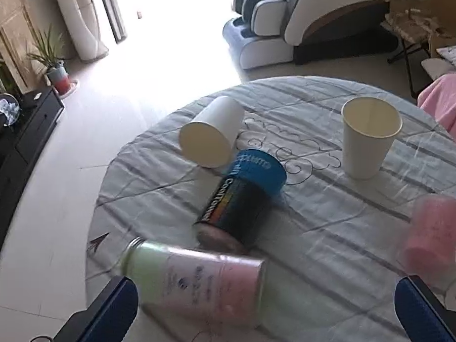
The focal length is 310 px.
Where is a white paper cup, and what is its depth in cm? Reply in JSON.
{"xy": [369, 141], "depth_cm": 32.5}
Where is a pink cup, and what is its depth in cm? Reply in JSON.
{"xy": [435, 232], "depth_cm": 27.6}
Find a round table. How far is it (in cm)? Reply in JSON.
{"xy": [321, 336], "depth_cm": 27.4}
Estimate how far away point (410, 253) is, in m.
0.292
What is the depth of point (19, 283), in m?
1.031
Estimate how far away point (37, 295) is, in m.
1.005
